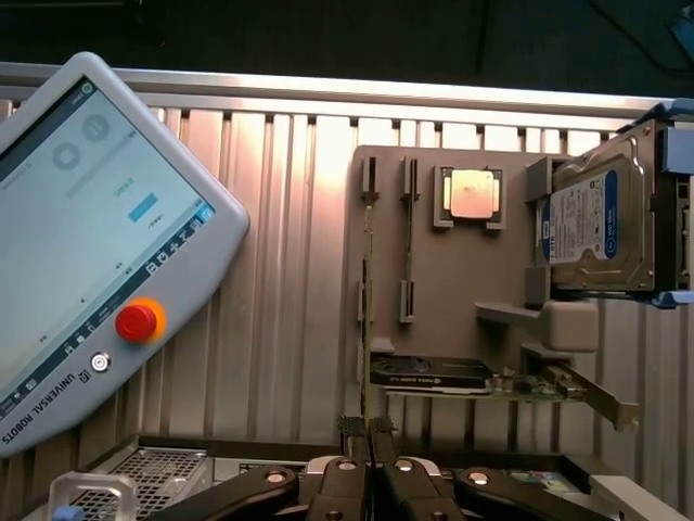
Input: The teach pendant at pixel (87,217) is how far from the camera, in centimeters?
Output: 36.1 centimeters
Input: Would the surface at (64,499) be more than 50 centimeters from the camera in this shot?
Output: No
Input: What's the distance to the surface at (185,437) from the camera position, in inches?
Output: 15.0 inches
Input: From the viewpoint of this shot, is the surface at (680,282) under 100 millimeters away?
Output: No
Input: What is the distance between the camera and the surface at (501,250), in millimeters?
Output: 390 millimeters
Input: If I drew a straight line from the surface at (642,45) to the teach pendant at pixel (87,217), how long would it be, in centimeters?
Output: 160.7 centimeters
